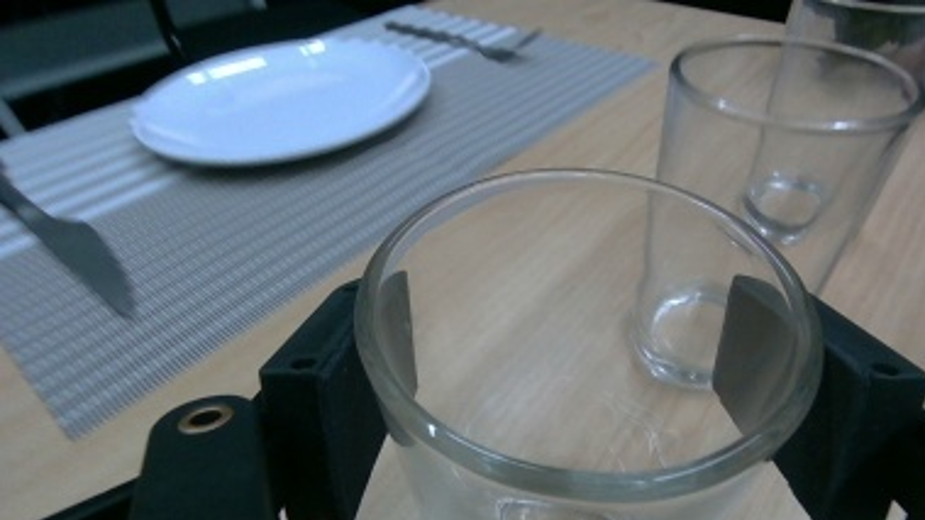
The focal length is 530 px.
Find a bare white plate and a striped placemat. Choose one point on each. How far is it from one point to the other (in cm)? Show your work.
Bare white plate: pixel (279, 103), depth ≈ 38.6 cm
Striped placemat: pixel (228, 238), depth ≈ 27.9 cm
Gap in the image plane ≈ 11.2 cm
Depth gap = 38.6 - 27.9 = 10.7 cm
Distance = √(gap in the image plane² + depth gap²) = √(11.2² + 10.7²) = 15.5 cm
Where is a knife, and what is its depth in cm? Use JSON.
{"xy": [69, 238], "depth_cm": 28.3}
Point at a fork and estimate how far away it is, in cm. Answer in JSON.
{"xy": [501, 54], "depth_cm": 45.7}
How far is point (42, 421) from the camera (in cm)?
20.0
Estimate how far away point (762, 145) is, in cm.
14.0
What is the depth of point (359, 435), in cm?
8.2
